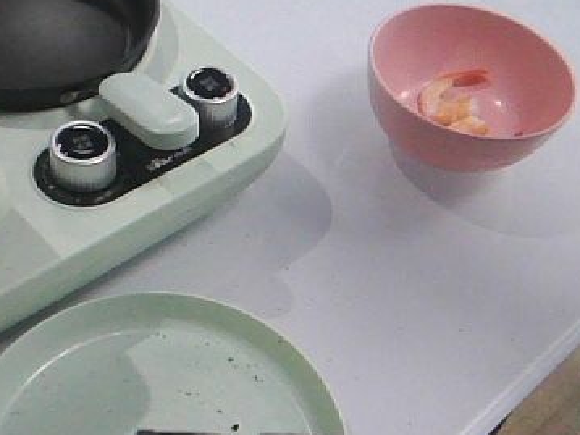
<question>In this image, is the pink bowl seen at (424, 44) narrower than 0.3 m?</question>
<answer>Yep.</answer>
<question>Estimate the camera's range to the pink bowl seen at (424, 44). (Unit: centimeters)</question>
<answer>55.5 cm.</answer>
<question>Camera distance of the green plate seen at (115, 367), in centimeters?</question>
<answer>41.4 cm.</answer>
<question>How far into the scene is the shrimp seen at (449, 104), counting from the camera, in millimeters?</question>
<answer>553 mm.</answer>
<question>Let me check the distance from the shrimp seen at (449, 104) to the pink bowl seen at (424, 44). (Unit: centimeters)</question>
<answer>4.6 cm.</answer>
